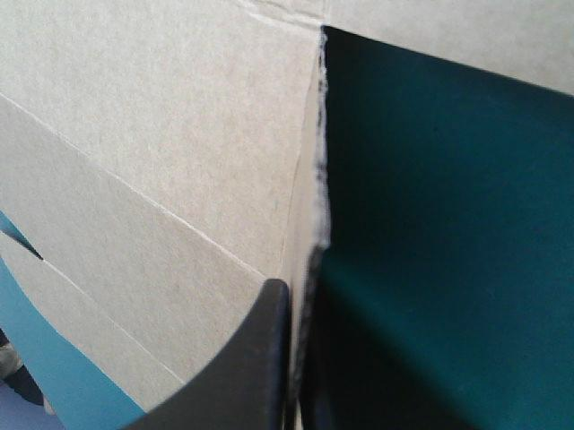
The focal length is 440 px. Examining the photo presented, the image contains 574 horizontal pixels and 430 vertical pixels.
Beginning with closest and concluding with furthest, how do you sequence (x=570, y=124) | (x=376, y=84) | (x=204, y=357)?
(x=570, y=124) < (x=376, y=84) < (x=204, y=357)

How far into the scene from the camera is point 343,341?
0.086m

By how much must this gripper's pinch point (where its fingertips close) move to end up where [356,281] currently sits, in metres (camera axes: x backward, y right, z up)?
(-0.051, 0.026, -0.002)

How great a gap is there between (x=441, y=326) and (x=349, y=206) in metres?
0.053

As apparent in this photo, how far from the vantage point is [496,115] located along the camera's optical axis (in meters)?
0.118

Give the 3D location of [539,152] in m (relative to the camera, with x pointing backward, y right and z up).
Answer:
(-0.116, 0.066, 0.011)

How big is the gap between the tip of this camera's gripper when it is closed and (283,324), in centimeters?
2.9

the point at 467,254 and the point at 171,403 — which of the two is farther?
the point at 467,254

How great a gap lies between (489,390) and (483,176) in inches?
3.20

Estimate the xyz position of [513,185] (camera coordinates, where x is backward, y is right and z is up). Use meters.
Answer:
(-0.123, 0.063, 0.002)

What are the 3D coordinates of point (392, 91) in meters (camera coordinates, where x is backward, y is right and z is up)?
(-0.133, 0.032, 0.031)

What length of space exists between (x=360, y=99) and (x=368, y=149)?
1.6 cm

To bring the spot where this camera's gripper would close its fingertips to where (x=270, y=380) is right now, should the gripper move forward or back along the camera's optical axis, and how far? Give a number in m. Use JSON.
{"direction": "back", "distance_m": 0.050}

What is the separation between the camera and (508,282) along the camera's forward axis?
0.136m

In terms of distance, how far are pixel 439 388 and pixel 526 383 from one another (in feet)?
0.108

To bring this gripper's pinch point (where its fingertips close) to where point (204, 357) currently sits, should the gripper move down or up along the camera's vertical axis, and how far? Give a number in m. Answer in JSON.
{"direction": "down", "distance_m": 0.069}

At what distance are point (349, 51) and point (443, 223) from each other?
0.061 meters

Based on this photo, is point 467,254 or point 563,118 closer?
point 563,118

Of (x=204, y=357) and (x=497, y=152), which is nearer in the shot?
(x=497, y=152)

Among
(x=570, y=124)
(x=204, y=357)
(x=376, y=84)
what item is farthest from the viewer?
(x=204, y=357)

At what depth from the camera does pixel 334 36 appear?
0.136m

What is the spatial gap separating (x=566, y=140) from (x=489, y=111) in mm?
19

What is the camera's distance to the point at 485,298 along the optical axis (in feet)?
0.470

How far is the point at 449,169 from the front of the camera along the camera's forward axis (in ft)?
0.433

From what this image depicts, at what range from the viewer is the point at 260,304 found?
102mm

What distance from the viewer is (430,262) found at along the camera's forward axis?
0.490ft

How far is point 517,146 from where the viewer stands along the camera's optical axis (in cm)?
11.8
